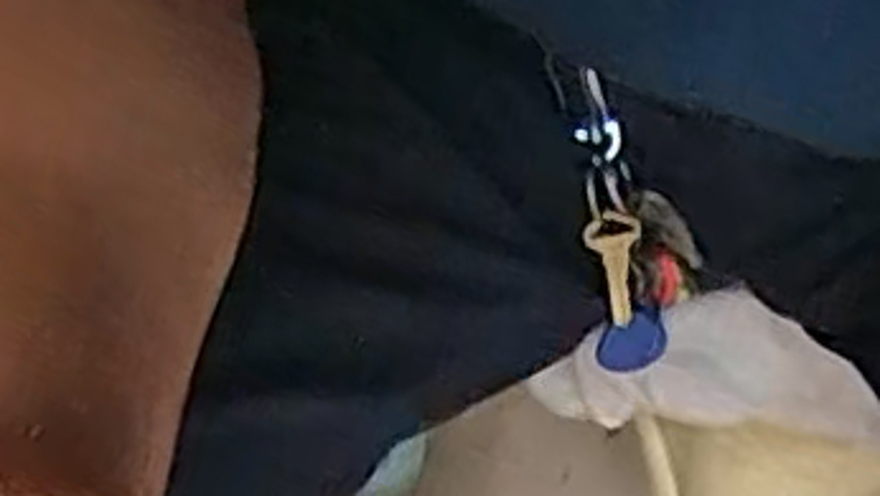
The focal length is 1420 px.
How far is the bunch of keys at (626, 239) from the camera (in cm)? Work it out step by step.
Edges: (592, 69), (621, 375)
Actual span ≈ 12.2 cm
Apparent span = √((621 - 592)² + (375 - 69)²) = 307 px
Depth = focal length · actual span / apparent span = 1420 · 12.2 / 307 = 56.4 cm
